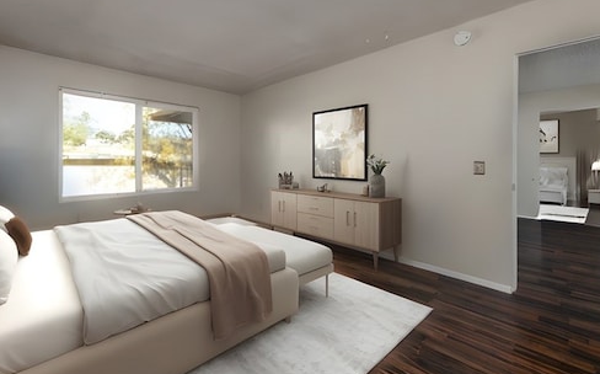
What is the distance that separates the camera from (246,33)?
305 centimetres

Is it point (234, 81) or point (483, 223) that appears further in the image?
point (234, 81)

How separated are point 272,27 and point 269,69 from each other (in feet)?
4.47

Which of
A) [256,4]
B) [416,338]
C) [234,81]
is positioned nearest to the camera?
[416,338]

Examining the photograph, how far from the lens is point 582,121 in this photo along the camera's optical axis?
7.27m

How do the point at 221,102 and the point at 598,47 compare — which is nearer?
the point at 598,47

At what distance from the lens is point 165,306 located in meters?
1.59

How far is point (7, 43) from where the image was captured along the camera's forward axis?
327 cm

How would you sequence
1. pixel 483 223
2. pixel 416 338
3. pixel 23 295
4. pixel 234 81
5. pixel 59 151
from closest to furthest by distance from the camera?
pixel 23 295, pixel 416 338, pixel 483 223, pixel 59 151, pixel 234 81

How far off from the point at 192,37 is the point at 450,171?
127 inches

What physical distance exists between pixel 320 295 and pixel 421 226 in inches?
59.6

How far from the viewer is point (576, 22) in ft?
7.59

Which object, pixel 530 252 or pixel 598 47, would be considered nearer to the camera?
pixel 598 47

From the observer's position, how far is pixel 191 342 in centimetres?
167

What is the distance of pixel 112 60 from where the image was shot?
3.85 metres

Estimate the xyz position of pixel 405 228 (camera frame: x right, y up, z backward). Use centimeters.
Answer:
(127, -48, -353)

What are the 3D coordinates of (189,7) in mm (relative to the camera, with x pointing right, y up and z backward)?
(-1004, 1634, -2510)

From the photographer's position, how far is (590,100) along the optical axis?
17.0ft

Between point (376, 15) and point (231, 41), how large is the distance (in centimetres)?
163

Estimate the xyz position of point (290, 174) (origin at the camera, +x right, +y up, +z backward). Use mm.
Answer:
(-164, 238, -4859)

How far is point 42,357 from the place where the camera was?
4.12ft

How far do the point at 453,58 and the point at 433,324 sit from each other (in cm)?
258

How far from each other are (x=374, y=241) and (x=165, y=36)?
3282mm
